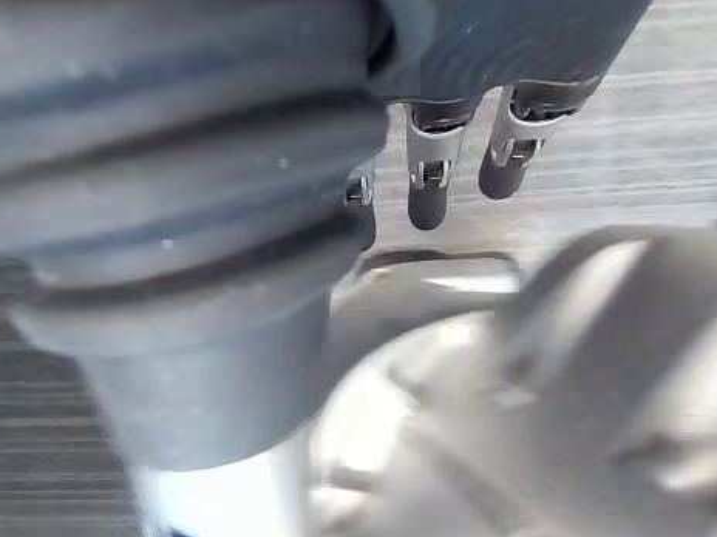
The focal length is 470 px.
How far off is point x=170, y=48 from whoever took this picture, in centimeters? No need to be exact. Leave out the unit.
4
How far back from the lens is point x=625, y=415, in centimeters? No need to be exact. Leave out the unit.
11
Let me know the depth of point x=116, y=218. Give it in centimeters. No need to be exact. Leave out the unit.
4
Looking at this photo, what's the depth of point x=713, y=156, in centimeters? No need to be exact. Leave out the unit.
60
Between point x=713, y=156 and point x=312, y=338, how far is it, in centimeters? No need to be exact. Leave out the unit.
69
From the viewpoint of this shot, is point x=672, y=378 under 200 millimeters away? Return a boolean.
true
